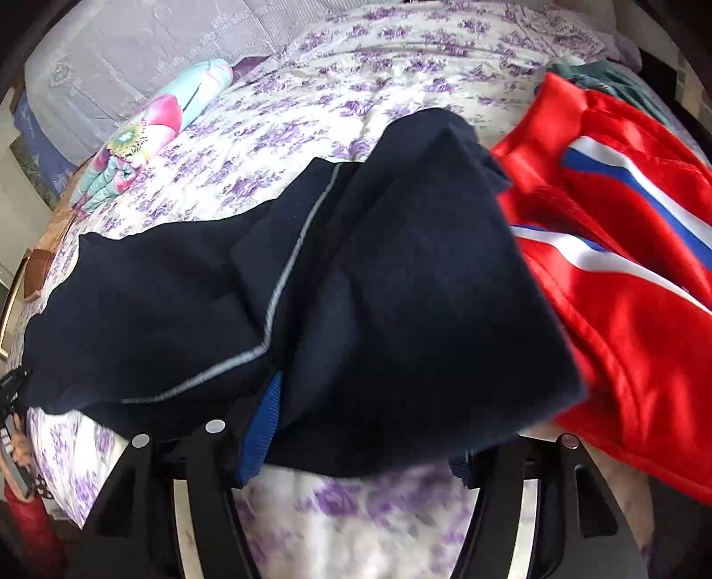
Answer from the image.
The additional distance from the camera to pixel (280, 318), beyond pixel (388, 493), is 3.3 cm.
The 3D distance between pixel (473, 89) and pixel (273, 183) comes to 26.9 cm.
Checking pixel (227, 469) against pixel (478, 99), the one with less depth is pixel (227, 469).
Between pixel (268, 341) and pixel (273, 183), the one closer to the camera is pixel (268, 341).
The distance of pixel (227, 469) from pixel (280, 318) is about 7.5 cm.
